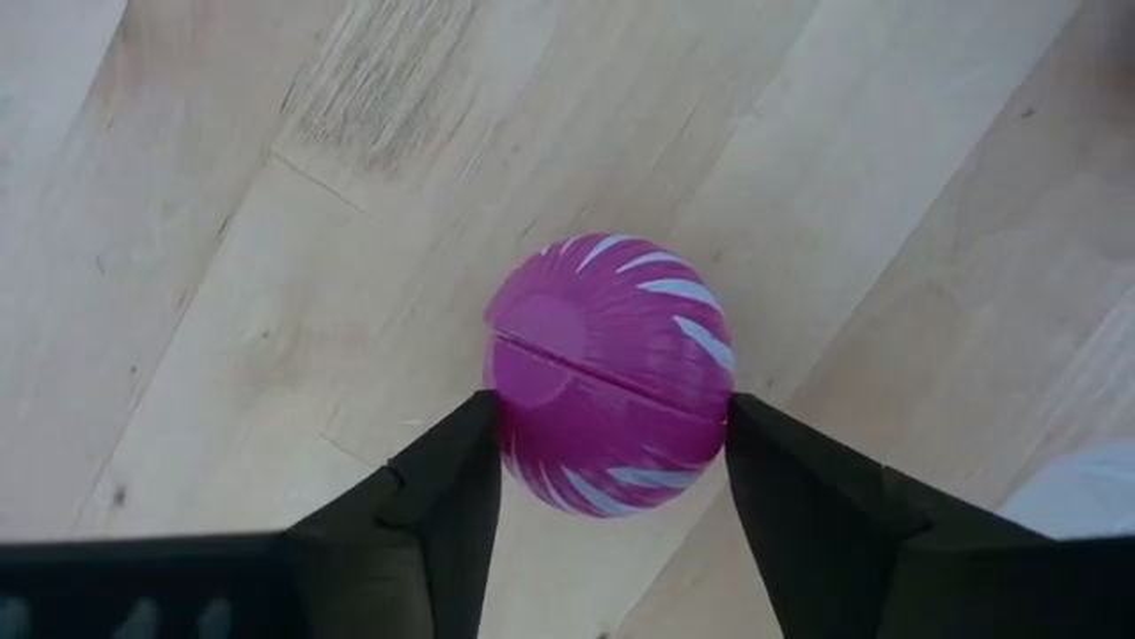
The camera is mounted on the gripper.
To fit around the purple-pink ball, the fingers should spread 0.042 m.
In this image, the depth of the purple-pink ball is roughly 0.097 m.
